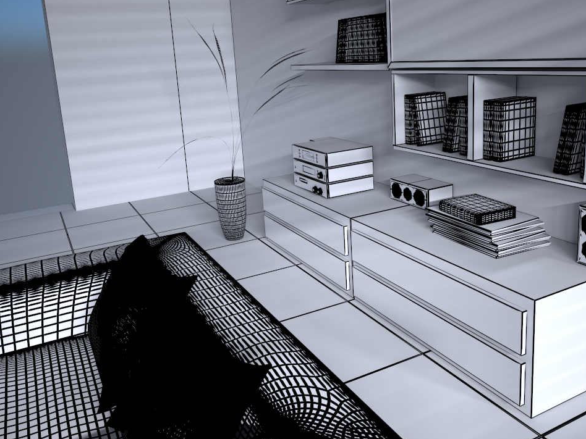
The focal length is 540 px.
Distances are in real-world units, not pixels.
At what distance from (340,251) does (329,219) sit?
0.61 ft

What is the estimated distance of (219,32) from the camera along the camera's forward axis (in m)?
5.19

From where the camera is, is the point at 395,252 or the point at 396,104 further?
the point at 396,104

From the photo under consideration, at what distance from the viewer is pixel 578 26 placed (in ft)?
5.74

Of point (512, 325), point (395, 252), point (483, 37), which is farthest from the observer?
point (395, 252)

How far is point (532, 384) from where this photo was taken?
195 cm

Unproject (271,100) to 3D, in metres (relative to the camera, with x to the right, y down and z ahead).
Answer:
(-0.19, -1.05, 4.73)

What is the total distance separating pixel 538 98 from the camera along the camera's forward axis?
7.49 ft

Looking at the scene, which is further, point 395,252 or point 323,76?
point 323,76

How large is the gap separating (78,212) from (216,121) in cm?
156

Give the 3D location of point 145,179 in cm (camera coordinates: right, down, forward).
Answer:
(-142, -38, 524)

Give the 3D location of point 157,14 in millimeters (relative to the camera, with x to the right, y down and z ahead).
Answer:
(-1254, -1897, 4892)

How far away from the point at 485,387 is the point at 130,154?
3.92 meters

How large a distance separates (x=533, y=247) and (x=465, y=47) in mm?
871

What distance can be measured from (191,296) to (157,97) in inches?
145

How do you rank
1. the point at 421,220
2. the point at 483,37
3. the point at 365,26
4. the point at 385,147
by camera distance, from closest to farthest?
the point at 483,37
the point at 421,220
the point at 365,26
the point at 385,147

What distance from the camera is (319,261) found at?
319cm

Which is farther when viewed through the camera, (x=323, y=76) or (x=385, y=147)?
(x=323, y=76)

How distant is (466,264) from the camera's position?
2171 millimetres

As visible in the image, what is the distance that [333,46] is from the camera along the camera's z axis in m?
3.66

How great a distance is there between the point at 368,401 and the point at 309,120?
251 cm

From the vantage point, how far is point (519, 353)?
1.94 m

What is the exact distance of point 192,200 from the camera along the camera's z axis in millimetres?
5122
